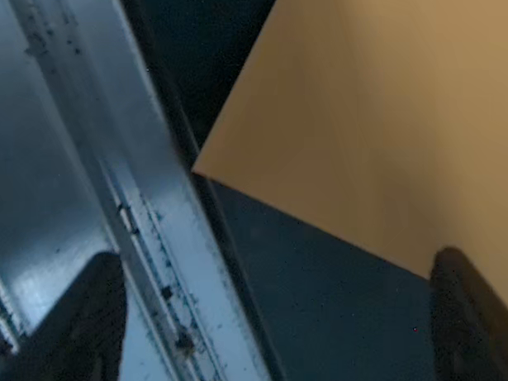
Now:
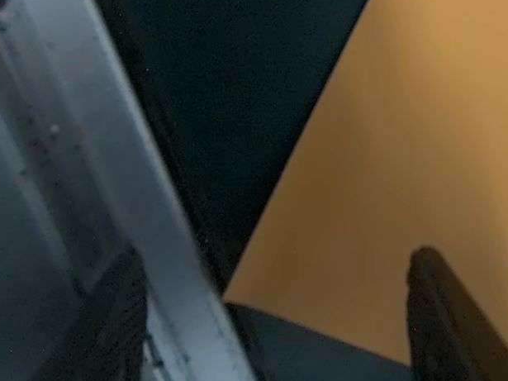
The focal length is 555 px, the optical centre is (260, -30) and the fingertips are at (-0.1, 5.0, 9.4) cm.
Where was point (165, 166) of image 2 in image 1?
[142, 55]
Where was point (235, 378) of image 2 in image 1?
[199, 237]
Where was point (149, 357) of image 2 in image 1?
[128, 226]
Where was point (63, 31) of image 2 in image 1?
out of view
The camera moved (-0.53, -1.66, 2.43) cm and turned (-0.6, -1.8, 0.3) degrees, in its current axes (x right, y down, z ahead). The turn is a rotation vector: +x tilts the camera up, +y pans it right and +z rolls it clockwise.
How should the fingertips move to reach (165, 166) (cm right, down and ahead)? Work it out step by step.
In image 1: (142, 55)
Lens distortion: small
Without the rotation = (142, 55) rotated by (0.6, 1.8, -0.3) degrees = (161, 49)
Shift in y = 49 − 166 = -117 px
Pixels from centre = 49 − (-30) = 79 px
Depth = (focal length × move down − pixels from centre × move ahead) ÷ shift = (555 × (-1.66) − 79 × 2.43) ÷ (-117) = (-921.3 − 191.97) ÷ (-117) = -1113.27 ÷ (-117) = 9.5 cm
Right of the camera ≈ -1.6 cm
Down from the camera ≈ 3.1 cm
Offset = (right, down, depth) − fingertips = (-1.6, 3.1, 9.5) − (-0.1, 5.0, 9.4) = (-1.5, -1.9, 0.1) cm
Is that point where the fingertips would close? maybe
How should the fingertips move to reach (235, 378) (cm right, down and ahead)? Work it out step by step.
In image 1: (199, 237)
Lens distortion: small
Without the rotation = (199, 237) rotated by (0.6, 1.8, -0.3) degrees = (218, 229)
Shift in y = 229 − 378 = -149 px
Pixels from centre = 229 − (-30) = 259 px
Depth = (focal length × move down − pixels from centre × move ahead) ÷ shift = (555 × (-1.66) − 259 × 2.43) ÷ (-149) = (-921.3 − 629.37) ÷ (-149) = -1550.67 ÷ (-149) = 10.4 cm
Right of the camera ≈ -0.5 cm
Down from the camera ≈ 7.2 cm
Offset = (right, down, depth) − fingertips = (-0.5, 7.2, 10.4) − (-0.1, 5.0, 9.4) = (-0.4, 2.2, 1.0) cm
Is that point where the fingertips would close? no
